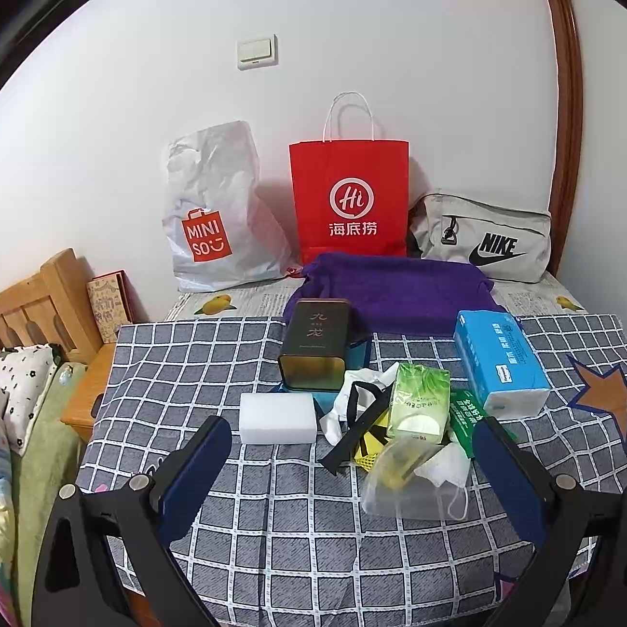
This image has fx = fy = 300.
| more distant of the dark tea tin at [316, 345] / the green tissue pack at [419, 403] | dark tea tin |
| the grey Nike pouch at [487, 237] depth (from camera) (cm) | 55.3 |
